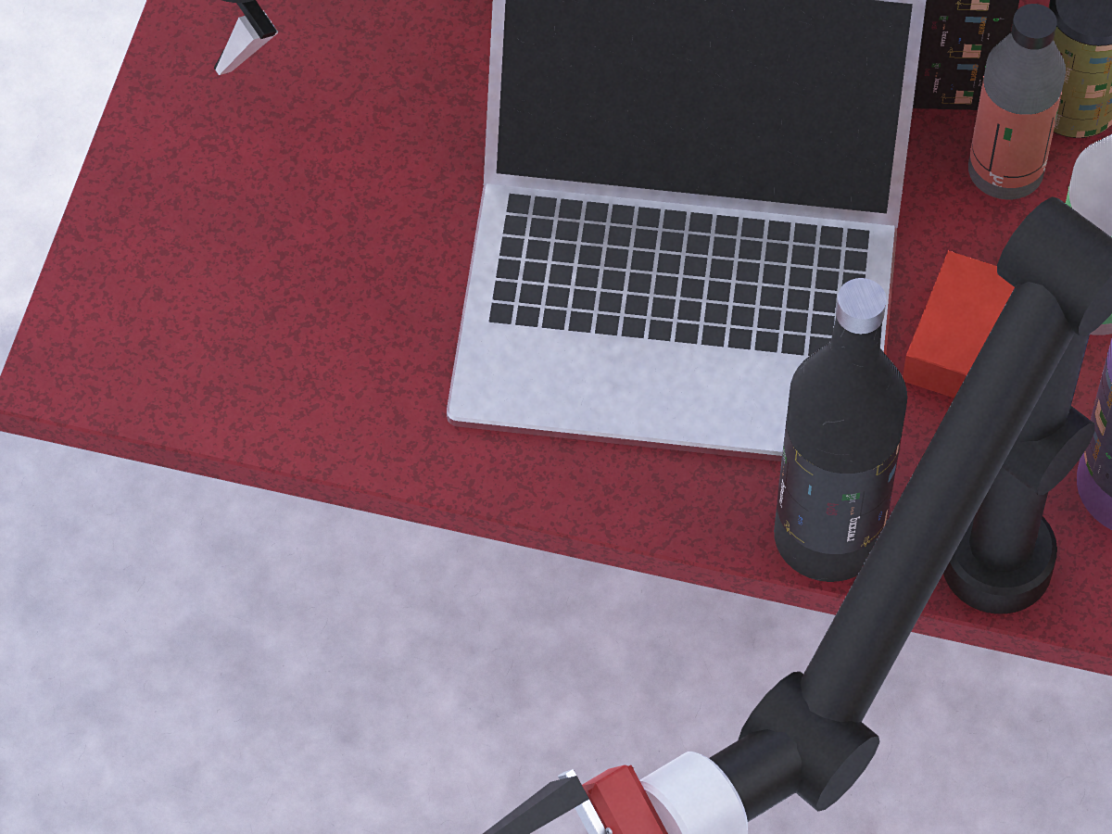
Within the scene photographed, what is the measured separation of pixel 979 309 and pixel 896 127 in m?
0.144

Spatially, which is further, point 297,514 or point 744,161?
point 297,514

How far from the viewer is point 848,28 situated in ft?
7.871

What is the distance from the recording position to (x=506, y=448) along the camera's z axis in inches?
94.39

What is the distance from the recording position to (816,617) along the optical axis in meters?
3.296

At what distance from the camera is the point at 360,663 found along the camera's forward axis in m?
3.272

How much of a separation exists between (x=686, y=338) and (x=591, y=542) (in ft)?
0.562

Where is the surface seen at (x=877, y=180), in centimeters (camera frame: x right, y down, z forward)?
(23.1, -17.0, 246.0)

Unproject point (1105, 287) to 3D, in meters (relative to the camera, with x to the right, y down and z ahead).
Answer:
(0.320, -0.075, 1.995)

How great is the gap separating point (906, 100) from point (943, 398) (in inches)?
8.39

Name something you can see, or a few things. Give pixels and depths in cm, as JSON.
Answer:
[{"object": "bottle", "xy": [840, 443], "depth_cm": 218.3}]

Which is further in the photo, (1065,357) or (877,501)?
(877,501)

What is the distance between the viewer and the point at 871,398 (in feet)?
7.102

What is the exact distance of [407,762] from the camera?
3.219 meters

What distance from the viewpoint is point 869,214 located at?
247.6 cm

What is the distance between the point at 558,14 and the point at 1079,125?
400mm

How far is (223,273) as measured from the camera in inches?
97.32
